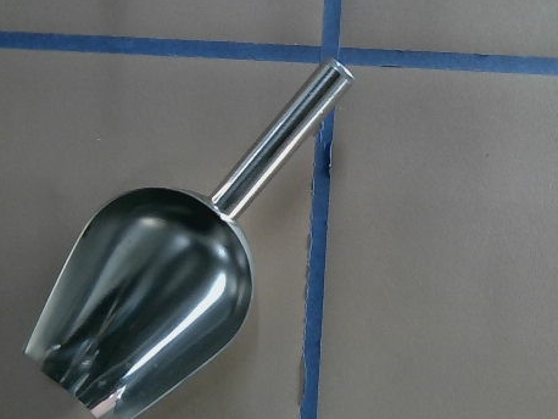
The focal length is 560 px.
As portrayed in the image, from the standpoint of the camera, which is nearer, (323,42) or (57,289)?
(57,289)

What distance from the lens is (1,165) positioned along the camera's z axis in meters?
0.348

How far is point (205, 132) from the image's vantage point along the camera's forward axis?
1.127 feet

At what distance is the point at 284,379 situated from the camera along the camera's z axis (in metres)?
0.336

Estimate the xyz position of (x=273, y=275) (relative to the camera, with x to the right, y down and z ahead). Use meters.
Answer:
(-0.003, 0.040, 0.339)

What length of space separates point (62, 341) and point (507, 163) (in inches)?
10.89

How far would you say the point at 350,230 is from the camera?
338 millimetres

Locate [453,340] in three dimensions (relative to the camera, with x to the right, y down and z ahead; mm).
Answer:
(105, 79, 333)

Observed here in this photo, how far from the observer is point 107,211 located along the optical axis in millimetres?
302

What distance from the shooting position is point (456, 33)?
1.111 ft

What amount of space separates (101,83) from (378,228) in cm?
18.9

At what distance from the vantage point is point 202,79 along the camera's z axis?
345 millimetres

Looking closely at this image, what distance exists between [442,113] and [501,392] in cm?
17.2

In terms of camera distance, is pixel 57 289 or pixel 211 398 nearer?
pixel 57 289

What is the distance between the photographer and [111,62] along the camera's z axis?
0.347 m

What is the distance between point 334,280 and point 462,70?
14.8cm

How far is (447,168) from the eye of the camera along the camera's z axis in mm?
336

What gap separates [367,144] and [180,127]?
0.371 feet

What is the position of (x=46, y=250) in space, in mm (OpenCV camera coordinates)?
(-141, 25, 346)

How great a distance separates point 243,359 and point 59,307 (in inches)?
4.31

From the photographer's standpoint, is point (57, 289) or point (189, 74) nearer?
point (57, 289)
